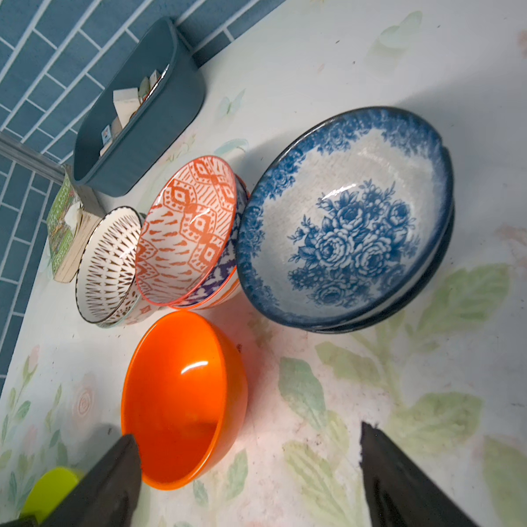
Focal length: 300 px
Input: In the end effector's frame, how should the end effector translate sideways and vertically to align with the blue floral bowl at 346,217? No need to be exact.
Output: 7 centimeters to the right and 3 centimeters up
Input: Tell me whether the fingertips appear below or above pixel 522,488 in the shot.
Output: above
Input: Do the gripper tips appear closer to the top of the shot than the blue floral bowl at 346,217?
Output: no
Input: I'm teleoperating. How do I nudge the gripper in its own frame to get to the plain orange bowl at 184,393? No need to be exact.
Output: 5 centimeters to the left, 12 centimeters down and 13 centimeters forward
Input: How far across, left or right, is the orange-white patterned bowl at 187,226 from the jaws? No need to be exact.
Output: 6 centimeters to the left
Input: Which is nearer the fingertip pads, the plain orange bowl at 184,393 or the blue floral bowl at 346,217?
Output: the blue floral bowl
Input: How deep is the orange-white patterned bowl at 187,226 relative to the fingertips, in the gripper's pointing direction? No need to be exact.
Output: 21 centimeters
